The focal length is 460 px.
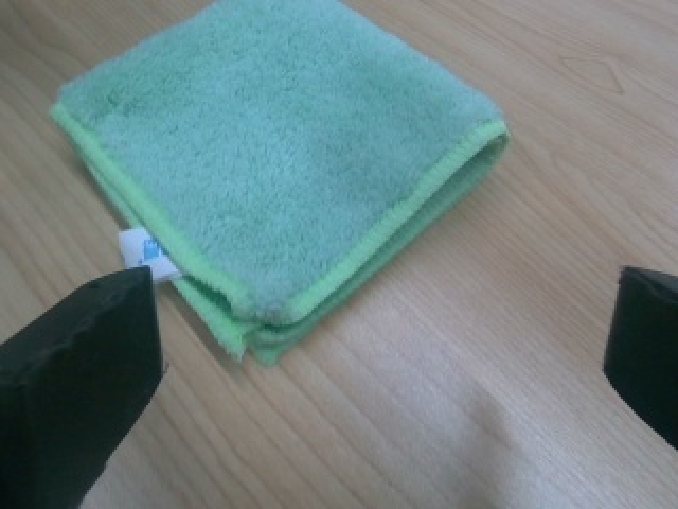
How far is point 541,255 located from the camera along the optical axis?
6.36 inches

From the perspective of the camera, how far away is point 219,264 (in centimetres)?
14.3

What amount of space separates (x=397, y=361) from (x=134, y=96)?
138mm

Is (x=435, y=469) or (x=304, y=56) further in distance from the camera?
(x=304, y=56)

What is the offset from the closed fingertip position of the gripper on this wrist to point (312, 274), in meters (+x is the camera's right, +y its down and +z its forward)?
(-0.018, 0.000, 0.034)

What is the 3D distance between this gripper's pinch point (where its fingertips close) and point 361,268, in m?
0.04

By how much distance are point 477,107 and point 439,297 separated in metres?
0.07

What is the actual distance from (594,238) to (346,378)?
0.333ft

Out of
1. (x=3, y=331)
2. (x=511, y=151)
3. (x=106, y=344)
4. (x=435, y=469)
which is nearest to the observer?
(x=106, y=344)

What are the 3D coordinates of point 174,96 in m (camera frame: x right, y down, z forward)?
(-0.063, -0.060, 0.176)

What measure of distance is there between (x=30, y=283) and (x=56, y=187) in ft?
0.14

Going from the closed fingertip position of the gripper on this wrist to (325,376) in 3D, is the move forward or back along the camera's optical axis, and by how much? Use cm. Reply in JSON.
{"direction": "forward", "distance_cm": 3.3}

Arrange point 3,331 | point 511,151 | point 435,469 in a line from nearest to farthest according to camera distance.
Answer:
point 435,469 < point 3,331 < point 511,151

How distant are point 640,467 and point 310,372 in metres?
0.10

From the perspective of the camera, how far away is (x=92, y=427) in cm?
6.8

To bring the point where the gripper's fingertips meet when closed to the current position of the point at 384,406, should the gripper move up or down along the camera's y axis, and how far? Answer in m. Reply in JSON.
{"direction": "down", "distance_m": 0.040}

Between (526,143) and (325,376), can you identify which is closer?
(325,376)

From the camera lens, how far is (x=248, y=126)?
17.1 centimetres

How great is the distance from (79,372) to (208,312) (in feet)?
0.25

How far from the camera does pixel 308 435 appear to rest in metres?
0.14

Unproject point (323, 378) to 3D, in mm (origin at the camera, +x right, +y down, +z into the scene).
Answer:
(-5, 39, 145)

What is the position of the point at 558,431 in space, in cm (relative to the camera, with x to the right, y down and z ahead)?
(6.5, 5.2, 13.5)

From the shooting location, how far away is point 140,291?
8.0 cm

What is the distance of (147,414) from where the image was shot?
0.464ft

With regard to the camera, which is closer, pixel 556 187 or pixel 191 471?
pixel 191 471

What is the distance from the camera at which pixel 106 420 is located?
0.07m

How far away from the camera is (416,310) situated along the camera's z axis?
154 millimetres
